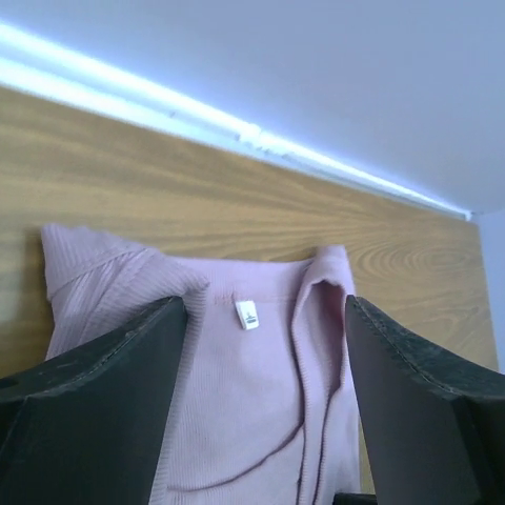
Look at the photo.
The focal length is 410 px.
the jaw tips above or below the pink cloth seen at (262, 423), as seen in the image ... above
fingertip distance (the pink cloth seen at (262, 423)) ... 9.7 cm
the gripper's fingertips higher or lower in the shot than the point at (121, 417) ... higher
